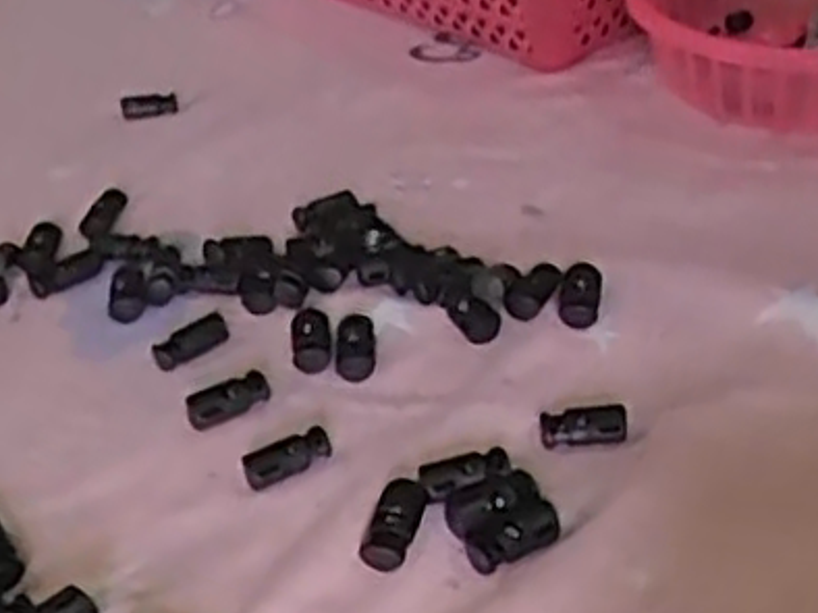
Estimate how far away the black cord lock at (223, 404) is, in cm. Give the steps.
Endpoints: (187, 417), (269, 384)
True size ≈ 3.0 cm
Size in the image = √((269 − 187)² + (417 − 384)²) = 88 px
Focal length ≈ 1210 px
Depth = focal length × true size / size in the image = 1210 × 3.0 / 88 = 41.2 cm
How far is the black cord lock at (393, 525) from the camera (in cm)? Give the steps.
Endpoints: (412, 478), (375, 571)
True size ≈ 2.9 cm
Size in the image = √((412 − 375)² + (571 − 478)²) = 100 px
Depth = focal length × true size / size in the image = 1210 × 2.9 / 100 = 35.1 cm
